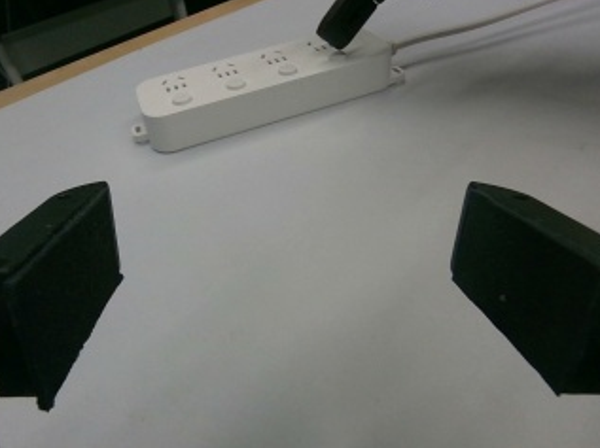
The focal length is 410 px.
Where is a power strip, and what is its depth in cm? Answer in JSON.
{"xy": [205, 103], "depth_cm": 29.7}
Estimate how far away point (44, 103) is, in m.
0.407
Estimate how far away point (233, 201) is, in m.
0.265
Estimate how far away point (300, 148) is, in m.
0.297
